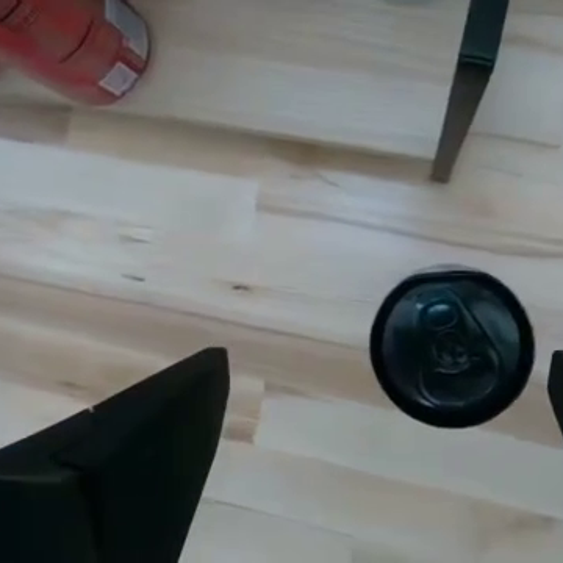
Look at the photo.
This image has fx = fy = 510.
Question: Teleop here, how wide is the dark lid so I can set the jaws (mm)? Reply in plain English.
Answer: That'd be about 53 millimeters.

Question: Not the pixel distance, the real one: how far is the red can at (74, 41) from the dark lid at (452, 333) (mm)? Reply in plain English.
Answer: roughly 228 millimeters

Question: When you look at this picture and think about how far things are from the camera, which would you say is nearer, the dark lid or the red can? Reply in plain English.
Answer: That would be the dark lid.

